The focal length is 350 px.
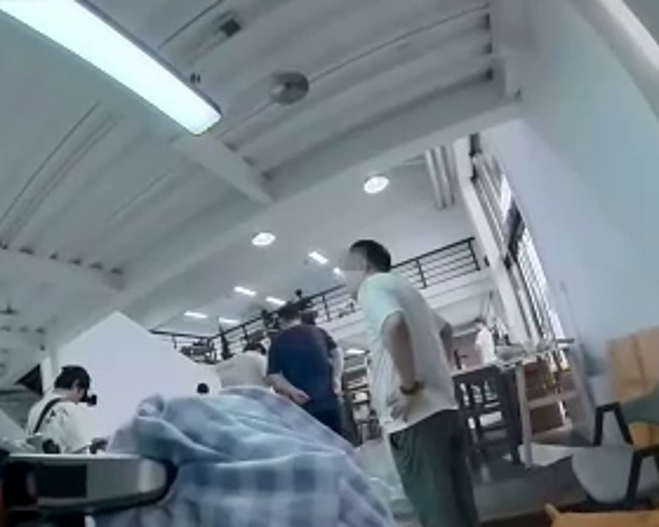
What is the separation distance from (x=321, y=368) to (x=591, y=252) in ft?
6.599

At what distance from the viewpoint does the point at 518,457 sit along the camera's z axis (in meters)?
2.109

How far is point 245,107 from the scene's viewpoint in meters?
2.241

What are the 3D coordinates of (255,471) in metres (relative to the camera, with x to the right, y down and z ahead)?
(-0.038, 0.103, 0.155)

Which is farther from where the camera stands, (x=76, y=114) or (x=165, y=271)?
(x=165, y=271)

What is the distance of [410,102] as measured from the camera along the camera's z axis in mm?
2559

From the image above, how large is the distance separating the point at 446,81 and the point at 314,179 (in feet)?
3.785

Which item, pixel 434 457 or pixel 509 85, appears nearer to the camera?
pixel 434 457

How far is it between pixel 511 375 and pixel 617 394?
0.786 metres

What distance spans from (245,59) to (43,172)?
1.454 m

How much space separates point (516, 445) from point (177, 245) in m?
3.248

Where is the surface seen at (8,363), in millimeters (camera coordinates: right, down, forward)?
(-4769, 1130, 4073)

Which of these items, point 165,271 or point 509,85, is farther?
point 165,271

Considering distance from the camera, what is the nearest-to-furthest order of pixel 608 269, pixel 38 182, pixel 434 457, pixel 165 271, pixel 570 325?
pixel 434 457
pixel 608 269
pixel 38 182
pixel 570 325
pixel 165 271

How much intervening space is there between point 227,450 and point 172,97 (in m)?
1.847

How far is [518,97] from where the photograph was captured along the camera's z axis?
2334 mm

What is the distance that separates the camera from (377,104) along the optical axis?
2510mm

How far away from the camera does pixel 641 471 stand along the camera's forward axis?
901mm

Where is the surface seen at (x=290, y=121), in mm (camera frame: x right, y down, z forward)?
(-255, -967, 2458)

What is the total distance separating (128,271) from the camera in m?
3.367

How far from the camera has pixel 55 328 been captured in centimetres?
374.3

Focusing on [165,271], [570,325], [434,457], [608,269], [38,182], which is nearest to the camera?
[434,457]

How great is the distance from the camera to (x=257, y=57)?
1.944 meters
